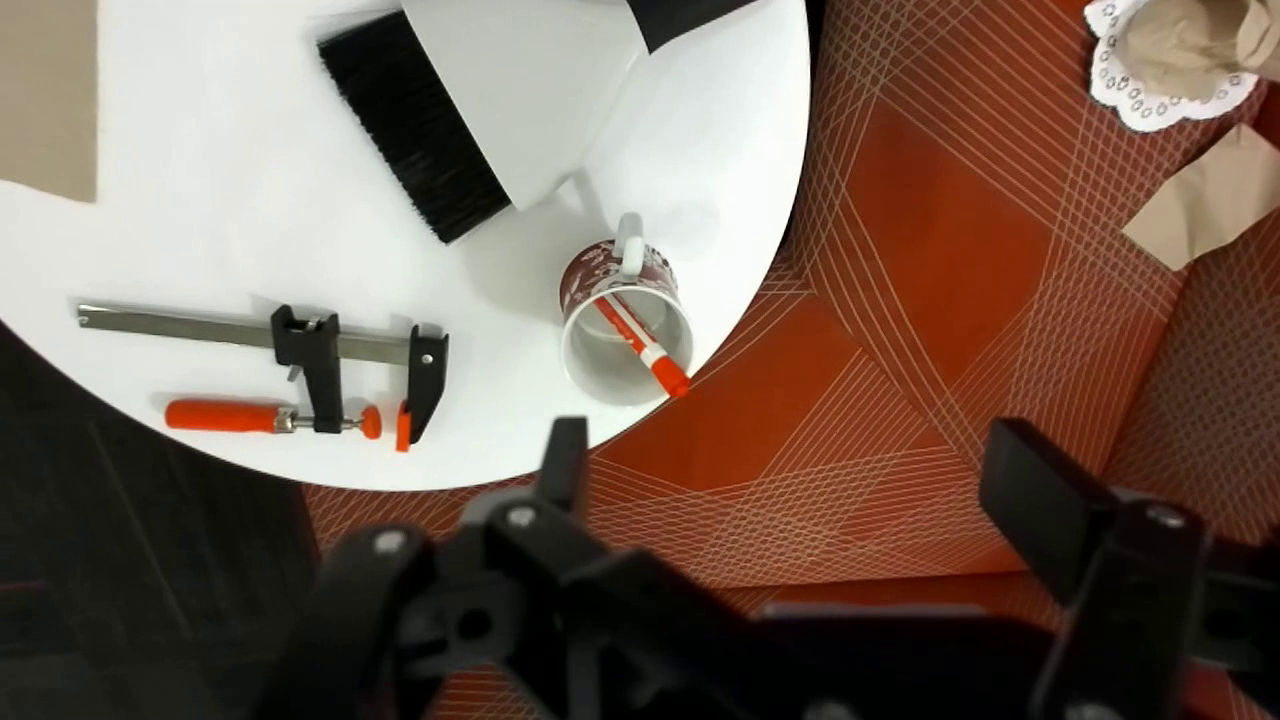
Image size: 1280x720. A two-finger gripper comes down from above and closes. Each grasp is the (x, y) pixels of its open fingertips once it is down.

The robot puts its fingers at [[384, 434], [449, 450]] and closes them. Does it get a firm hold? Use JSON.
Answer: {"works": false, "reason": "off_balance"}

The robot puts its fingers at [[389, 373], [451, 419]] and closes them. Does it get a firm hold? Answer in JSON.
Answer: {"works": true}

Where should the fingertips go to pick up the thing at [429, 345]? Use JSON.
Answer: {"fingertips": [[394, 378], [457, 389]]}

